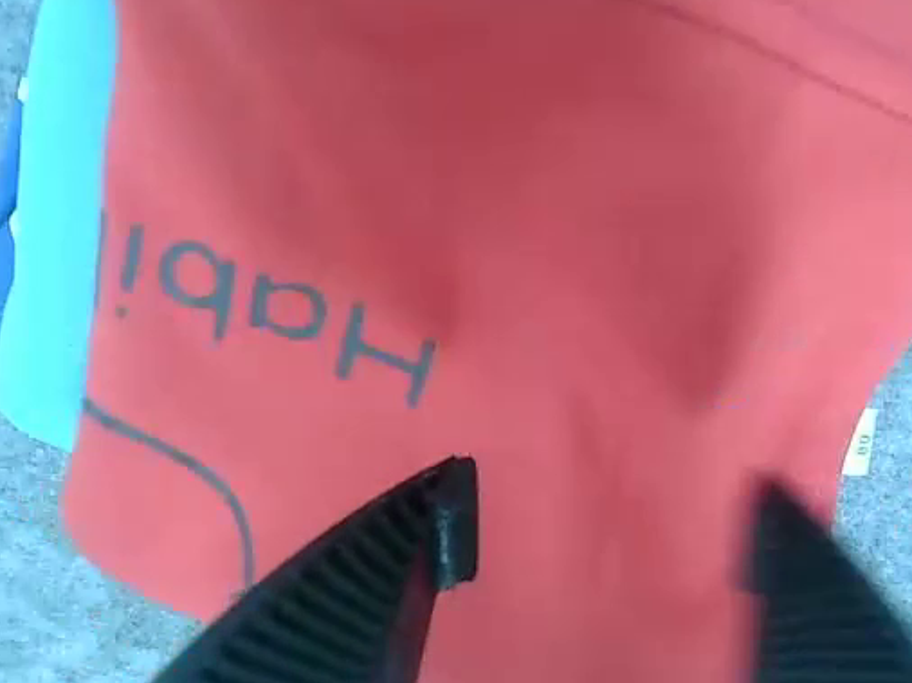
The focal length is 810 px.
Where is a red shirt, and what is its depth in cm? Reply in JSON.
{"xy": [538, 244], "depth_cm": 15.8}
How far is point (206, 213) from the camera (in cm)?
15.3
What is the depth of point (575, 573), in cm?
18.0
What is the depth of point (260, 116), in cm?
14.8
